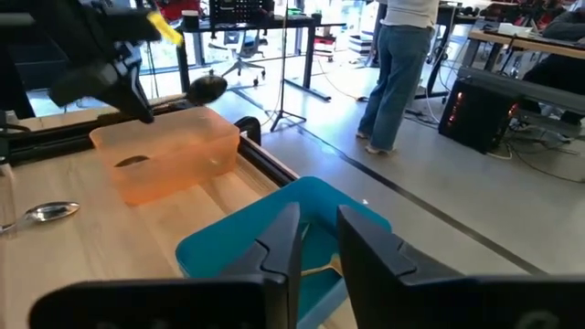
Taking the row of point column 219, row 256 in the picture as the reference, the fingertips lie above it.
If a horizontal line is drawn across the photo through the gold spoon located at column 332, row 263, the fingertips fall above it.
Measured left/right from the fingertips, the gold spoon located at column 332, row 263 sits 2.7 cm to the right.
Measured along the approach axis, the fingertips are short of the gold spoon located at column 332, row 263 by 17.1 cm.
